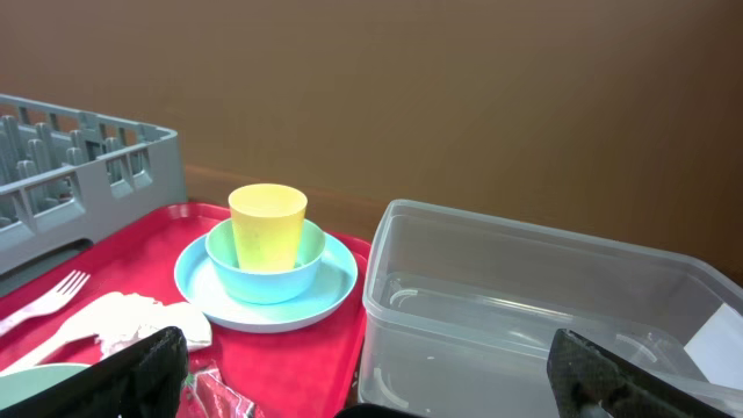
(1) Before grasping the yellow cup, does the gripper need to go left? (yes/no)
Solution: Yes.
(2) The blue plate at pixel (282, 317) within 10 cm of the fingers' ends? (yes/no)
Solution: No.
(3) Would a 16 cm advance of the TCP along its approach vector fall short of the yellow cup? (yes/no)
Solution: Yes.
